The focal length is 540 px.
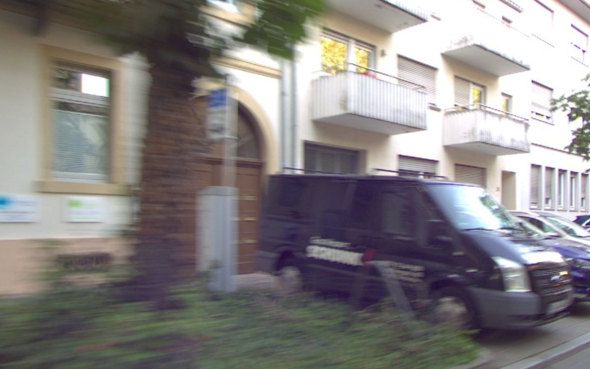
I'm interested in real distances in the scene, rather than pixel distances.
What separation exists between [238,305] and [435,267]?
102 inches

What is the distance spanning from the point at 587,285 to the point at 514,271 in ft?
8.76

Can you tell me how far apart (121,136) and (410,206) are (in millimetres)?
5372

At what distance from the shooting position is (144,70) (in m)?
3.67

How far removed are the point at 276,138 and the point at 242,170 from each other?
3.55 feet

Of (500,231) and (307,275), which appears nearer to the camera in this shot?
(500,231)

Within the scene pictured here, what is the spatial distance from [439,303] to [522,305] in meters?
0.96

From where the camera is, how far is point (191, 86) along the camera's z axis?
3699 millimetres

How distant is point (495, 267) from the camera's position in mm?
5965

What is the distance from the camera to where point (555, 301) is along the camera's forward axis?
242 inches

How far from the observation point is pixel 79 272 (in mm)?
3479

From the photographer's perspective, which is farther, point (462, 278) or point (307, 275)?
point (307, 275)

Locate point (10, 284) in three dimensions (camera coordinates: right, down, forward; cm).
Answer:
(-433, 146, 823)

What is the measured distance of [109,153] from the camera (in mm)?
9601

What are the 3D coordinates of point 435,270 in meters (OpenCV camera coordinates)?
(1.74, 1.02, 6.51)

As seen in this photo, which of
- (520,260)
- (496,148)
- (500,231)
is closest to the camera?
(520,260)

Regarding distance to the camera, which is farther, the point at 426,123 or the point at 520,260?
the point at 426,123

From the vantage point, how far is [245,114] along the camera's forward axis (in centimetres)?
1180

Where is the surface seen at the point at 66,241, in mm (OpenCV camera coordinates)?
(-1653, 404, 3914)

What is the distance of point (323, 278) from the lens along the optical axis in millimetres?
7919

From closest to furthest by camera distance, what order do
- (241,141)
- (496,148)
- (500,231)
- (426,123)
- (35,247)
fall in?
(35,247) → (500,231) → (241,141) → (426,123) → (496,148)

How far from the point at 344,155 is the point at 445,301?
338 inches

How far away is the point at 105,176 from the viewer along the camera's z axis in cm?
957
